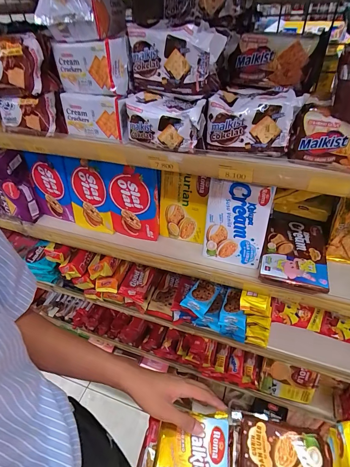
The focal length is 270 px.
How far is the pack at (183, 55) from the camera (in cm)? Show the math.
Endpoints: (128, 40), (227, 40)
Actual span ~ 15.0 cm
Span in the image = 227 - 128 = 99 px
Depth = focal length * actual span / span in the image = 270 * 15.0 / 99 = 40.9 cm
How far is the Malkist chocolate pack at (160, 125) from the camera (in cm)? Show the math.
Endpoints: (127, 121), (205, 121)
Actual span ~ 12.4 cm
Span in the image = 205 - 127 = 78 px
Depth = focal length * actual span / span in the image = 270 * 12.4 / 78 = 42.9 cm
